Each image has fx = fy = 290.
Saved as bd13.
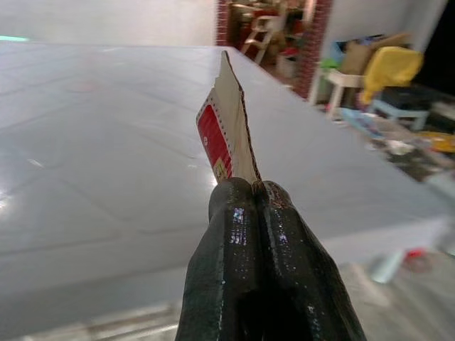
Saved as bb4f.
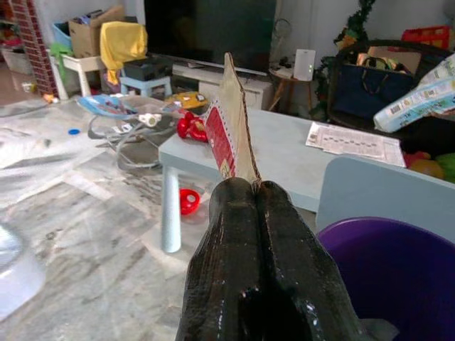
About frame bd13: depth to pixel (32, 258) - 18.8 cm.
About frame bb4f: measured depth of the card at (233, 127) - 13.9 cm.
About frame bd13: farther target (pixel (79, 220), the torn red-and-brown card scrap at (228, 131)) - Pixel (79, 220).
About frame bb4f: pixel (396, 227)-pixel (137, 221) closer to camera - Pixel (396, 227).
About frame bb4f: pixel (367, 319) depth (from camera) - 54.7 cm.
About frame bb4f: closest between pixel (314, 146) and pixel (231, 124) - Pixel (231, 124).
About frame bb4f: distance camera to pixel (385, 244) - 49.2 cm.
